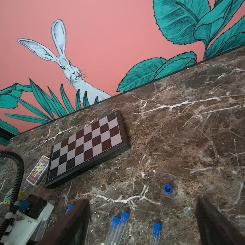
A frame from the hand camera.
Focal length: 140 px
Does the loose stopper at x=168, y=189 appear on the left or right relative to the tool tip? -> right
With 23 centimetres more along my pointing direction, would I still be short of the loose stopper at x=168, y=189? -> no
